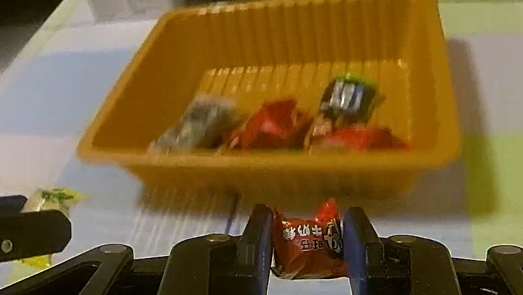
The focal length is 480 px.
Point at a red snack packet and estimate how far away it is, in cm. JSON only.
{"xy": [278, 124], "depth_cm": 35.1}
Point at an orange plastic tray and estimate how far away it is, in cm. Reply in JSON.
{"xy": [268, 49], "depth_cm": 46.8}
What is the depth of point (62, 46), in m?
0.577
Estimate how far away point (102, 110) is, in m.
0.361
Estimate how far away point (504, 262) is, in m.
0.082
